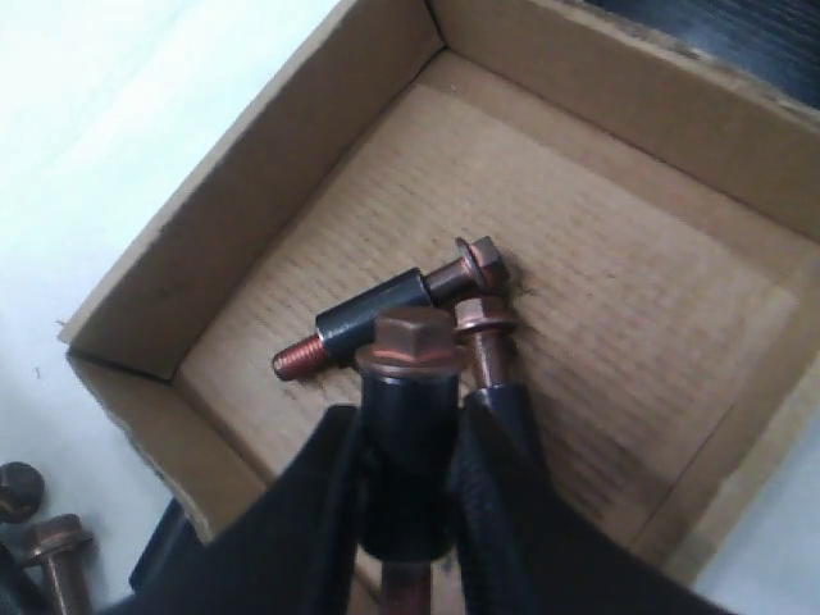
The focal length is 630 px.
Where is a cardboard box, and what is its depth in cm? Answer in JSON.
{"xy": [645, 180], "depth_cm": 19.1}
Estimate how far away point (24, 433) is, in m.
0.218
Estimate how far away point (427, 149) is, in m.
0.213
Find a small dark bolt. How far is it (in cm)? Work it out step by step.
Position in the image: (21, 481)
Edges: (22, 463), (22, 522)
Size in pixels = 522 - 463 = 59 px
True size: about 1.8 cm
Depth = focal length * true size / size in pixels = 630 * 1.8 / 59 = 19.2 cm
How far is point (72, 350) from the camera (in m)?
0.176
